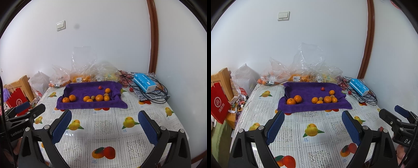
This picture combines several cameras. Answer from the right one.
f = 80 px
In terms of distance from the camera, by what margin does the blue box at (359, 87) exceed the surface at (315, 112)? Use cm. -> Roughly 15.0 cm
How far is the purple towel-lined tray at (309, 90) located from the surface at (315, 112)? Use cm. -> Roughly 17.9 cm
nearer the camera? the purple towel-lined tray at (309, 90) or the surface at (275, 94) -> The surface at (275, 94)
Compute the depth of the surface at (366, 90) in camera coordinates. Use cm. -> Roughly 48.7 cm
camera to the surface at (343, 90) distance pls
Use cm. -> Roughly 56.7 cm
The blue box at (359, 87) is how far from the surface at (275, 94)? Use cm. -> Roughly 57.7 cm
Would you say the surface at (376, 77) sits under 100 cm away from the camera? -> Yes
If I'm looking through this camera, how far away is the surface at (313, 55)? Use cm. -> Roughly 46.8 cm
